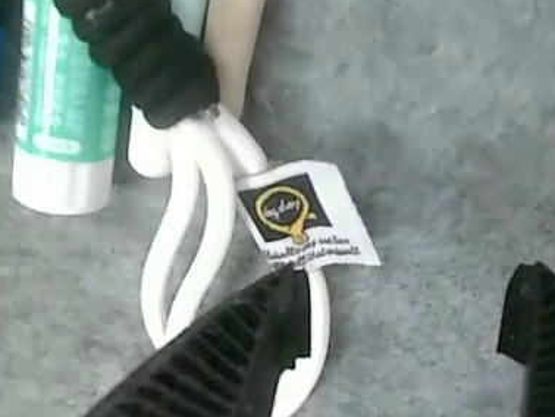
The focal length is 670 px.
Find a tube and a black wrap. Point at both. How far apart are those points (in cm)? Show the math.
Tube: pixel (69, 104), depth ≈ 13.3 cm
Black wrap: pixel (138, 37), depth ≈ 11.6 cm
Gap in the image plane ≈ 2.1 cm
Depth gap = 13.3 − 11.6 = 1.7 cm
Distance = √(gap in the image plane² + depth gap²) = √(2.1² + 1.7²) = 2.7 cm
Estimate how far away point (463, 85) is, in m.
0.139
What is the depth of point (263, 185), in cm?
13.4
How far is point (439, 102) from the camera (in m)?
0.140
